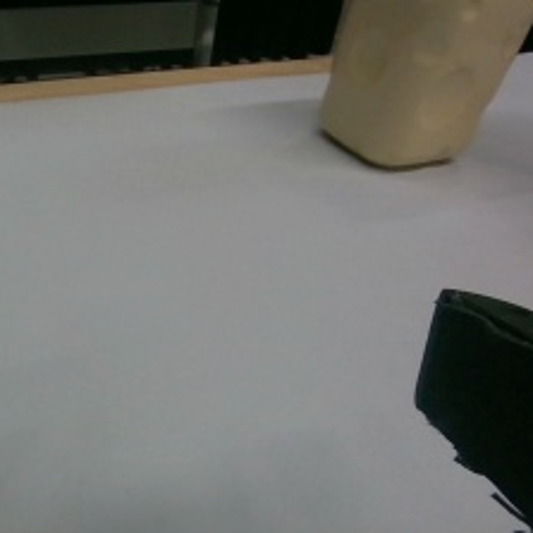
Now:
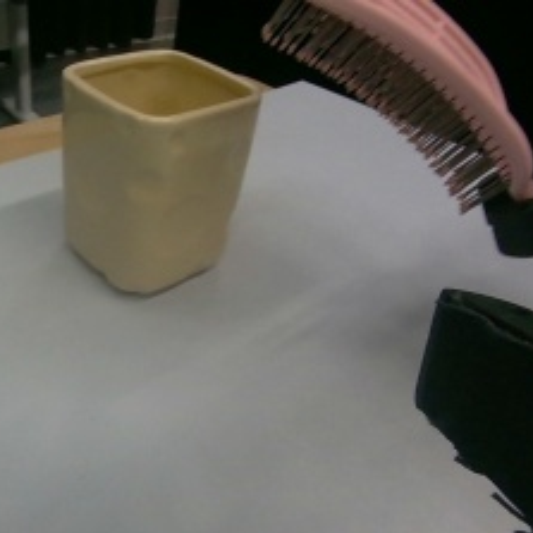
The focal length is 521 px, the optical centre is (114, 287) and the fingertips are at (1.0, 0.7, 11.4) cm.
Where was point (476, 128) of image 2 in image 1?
out of view
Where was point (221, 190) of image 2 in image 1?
[489, 74]
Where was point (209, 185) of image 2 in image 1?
[483, 63]
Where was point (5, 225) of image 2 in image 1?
[259, 115]
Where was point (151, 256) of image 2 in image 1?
[413, 125]
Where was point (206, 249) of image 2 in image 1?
[457, 136]
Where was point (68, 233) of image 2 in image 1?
[321, 118]
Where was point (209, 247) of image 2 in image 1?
[459, 134]
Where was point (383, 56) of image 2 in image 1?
out of view
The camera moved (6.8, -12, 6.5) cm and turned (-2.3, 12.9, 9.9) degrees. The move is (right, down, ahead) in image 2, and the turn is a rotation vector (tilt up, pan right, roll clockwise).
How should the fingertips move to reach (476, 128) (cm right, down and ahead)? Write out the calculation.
Match in image 1: out of view, so can't triangulate
Depth ~ 18.4 cm
Right of the camera = (x - centre x) * depth / focal length = (476 - 114) * 18.4 / 521 = 12.8 cm
Down from the camera = (y - centre y) * depth / focal length = (128 - 287) * 18.4 / 521 = -5.6 cm
Offset = (right, down, depth) - fingertips = (12.8, -5.6, 18.4) - (1.0, 0.7, 11.4) = (11.8, -6.3, 7.0) cm
Between the fingers? no
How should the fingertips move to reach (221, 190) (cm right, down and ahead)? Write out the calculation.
Match in image 1: (489, 74)
Lens distortion: small
Without the rotation = (489, 74) rotated by (2.3, -12.9, -9.9) degrees = (301, 29)
Shift in y = 29 - 190 = -161 px
Pixels from centre = 29 - 287 = -258 px
Depth = (focal length * move down - pixels from centre * move ahead) / shift = (521 * (-12) - (-258) * 6.5) / (-161) = (-6252 - (-1677)) / (-161) = -4575 / (-161) = 28.4 cm
Right of the camera = (x - centre x) * depth / focal length = (221 - 114) * 28.4 / 521 = 5.8 cm
Down from the camera = (y - centre y) * depth / focal length = (190 - 287) * 28.4 / 521 = -5.3 cm
Offset = (right, down, depth) - fingertips = (5.8, -5.3, 28.4) - (1.0, 0.7, 11.4) = (4.8, -6.0, 17.0) cm
Between the fingers? no
